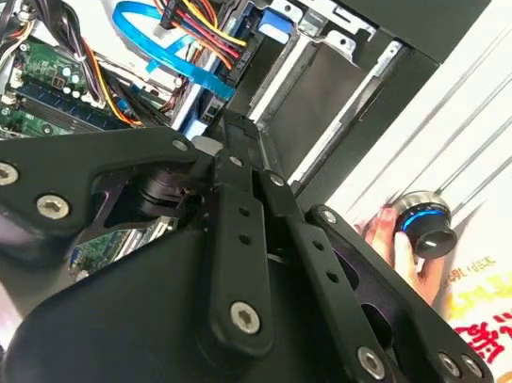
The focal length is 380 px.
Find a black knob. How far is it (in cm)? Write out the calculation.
Position in the image: (424, 215)
Edges: (415, 192), (433, 258)
Size in pixels = sqrt((433 - 415)^2 + (258 - 192)^2) = 68 px
Real size: about 7.5 cm
Depth = focal length * real size / size in pixels = 380 * 7.5 / 68 = 41.9 cm
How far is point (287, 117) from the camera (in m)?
0.349
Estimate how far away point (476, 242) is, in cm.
50.5
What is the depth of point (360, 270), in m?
0.105
